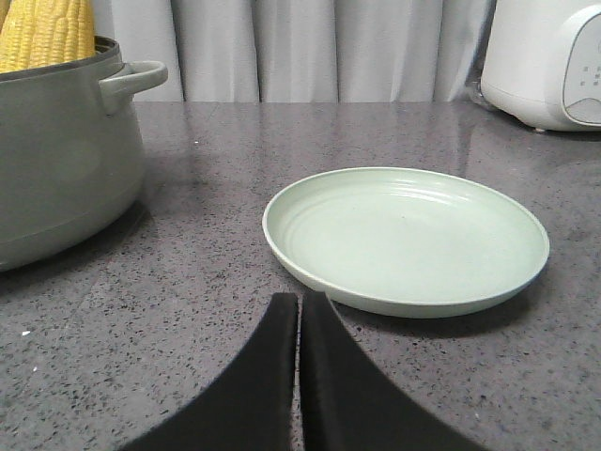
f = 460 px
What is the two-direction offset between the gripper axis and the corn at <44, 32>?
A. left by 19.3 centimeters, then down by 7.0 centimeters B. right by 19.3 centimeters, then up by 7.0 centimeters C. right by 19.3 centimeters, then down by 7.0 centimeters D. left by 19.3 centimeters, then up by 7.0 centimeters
D. left by 19.3 centimeters, then up by 7.0 centimeters
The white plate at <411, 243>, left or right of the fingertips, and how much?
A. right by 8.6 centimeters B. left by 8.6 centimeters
A. right by 8.6 centimeters
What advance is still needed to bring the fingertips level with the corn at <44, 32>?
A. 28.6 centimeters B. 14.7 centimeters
A. 28.6 centimeters
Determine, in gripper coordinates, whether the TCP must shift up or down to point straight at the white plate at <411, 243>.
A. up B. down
B. down
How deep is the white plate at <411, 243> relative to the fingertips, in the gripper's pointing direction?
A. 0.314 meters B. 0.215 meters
B. 0.215 meters
